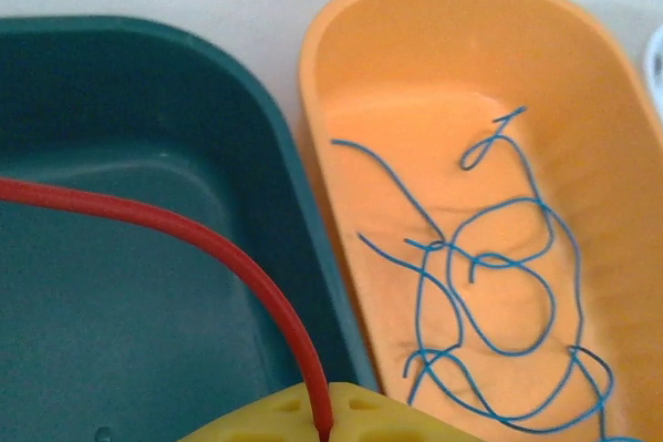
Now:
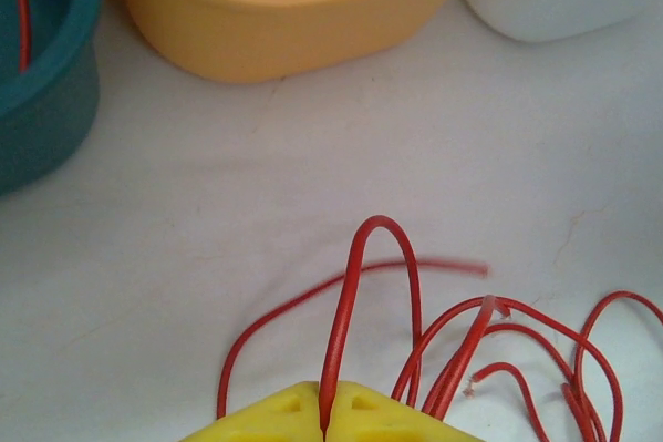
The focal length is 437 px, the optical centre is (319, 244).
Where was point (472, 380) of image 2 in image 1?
out of view
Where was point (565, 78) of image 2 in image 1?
out of view
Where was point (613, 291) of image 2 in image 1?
out of view
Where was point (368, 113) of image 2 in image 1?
out of view
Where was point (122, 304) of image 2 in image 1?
out of view
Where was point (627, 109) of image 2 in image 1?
out of view
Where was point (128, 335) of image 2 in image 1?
out of view
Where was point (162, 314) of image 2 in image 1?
out of view
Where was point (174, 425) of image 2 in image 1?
out of view
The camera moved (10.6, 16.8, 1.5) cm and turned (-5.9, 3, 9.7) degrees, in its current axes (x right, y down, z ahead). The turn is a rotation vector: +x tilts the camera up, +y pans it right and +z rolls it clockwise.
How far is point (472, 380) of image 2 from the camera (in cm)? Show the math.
Same point in image 1: out of view, so can't triangulate
Depth ≈ 18.7 cm
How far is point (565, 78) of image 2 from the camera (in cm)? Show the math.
Same point in image 1: out of view, so can't triangulate
Depth ≈ 24.4 cm
